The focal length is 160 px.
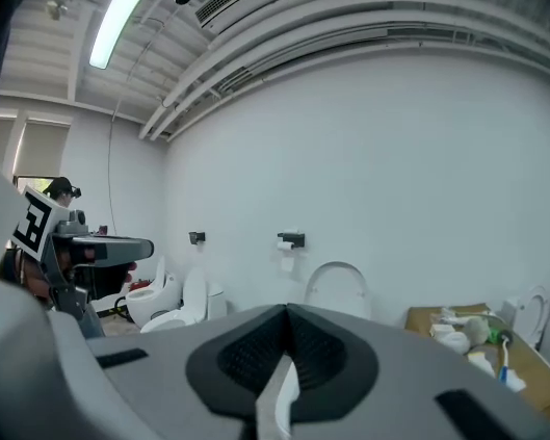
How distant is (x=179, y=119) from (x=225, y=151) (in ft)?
5.177

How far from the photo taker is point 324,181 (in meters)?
0.993

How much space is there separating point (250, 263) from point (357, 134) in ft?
4.173

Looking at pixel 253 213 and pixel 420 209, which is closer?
pixel 420 209

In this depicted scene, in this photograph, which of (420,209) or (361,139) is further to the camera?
(361,139)

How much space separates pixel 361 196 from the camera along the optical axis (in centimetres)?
87.5

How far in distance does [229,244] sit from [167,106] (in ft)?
5.549

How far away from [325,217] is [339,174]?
0.298m

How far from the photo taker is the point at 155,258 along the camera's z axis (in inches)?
82.55

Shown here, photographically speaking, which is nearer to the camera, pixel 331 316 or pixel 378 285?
pixel 331 316

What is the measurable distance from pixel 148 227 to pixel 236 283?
5.757ft

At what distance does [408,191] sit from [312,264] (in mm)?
764

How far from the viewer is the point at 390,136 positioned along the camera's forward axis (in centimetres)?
76.9

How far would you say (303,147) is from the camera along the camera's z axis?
107.2 centimetres

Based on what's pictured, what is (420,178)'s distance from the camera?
27.07 inches

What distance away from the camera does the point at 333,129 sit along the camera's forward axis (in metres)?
0.958

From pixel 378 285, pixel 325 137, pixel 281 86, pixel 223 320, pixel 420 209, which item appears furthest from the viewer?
pixel 281 86

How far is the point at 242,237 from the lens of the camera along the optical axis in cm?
135.4

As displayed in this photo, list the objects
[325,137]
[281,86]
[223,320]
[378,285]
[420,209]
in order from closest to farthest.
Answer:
[223,320], [420,209], [378,285], [325,137], [281,86]

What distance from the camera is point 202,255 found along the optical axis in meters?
1.675

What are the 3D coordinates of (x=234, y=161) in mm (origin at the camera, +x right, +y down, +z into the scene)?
(-384, -548, 1420)

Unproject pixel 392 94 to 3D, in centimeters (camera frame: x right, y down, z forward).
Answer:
(77.4, -86.6, 73.2)

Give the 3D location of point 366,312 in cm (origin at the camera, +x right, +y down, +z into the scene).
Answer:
(46.9, 48.0, 65.9)
